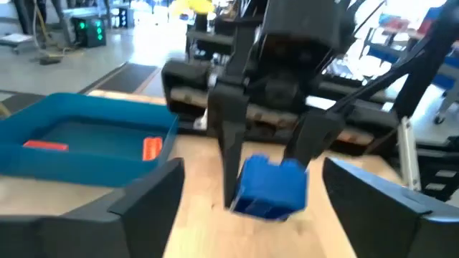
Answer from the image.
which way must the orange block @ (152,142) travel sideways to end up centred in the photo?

right

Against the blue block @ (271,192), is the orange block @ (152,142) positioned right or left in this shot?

left

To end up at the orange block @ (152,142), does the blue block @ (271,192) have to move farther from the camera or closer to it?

farther

